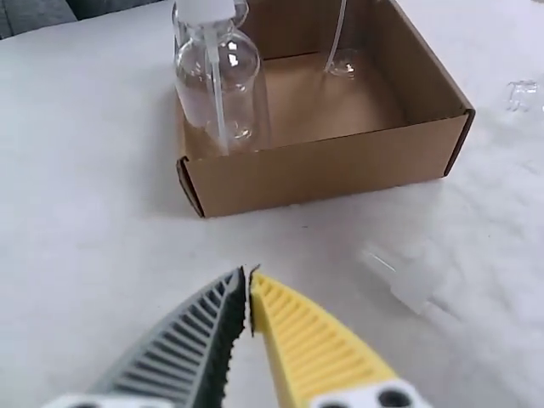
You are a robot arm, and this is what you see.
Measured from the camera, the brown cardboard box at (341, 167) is 234 millimeters away.
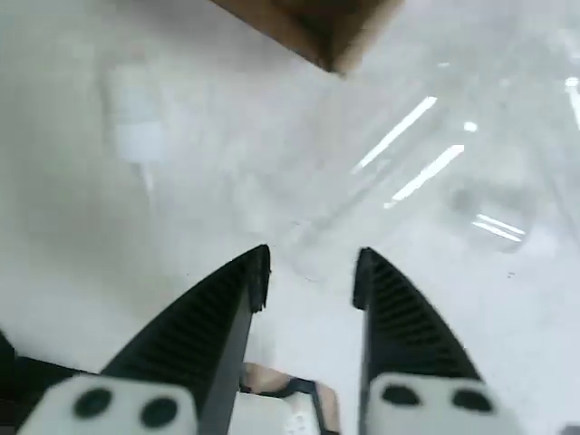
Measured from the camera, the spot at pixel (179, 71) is 164 millimeters away.
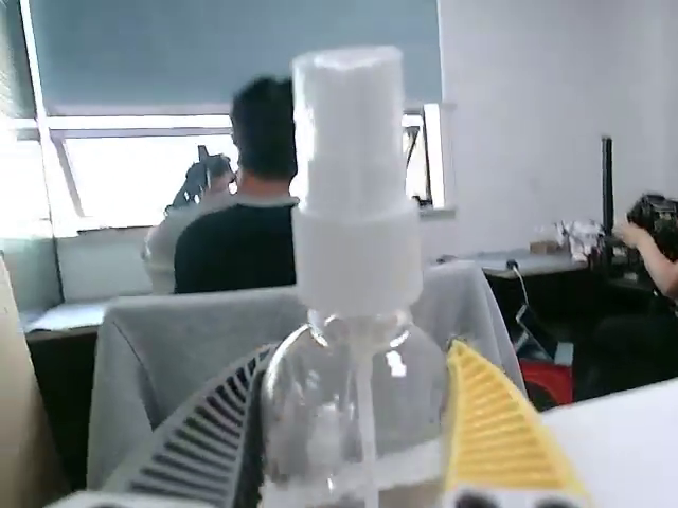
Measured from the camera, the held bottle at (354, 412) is 121 millimeters away.
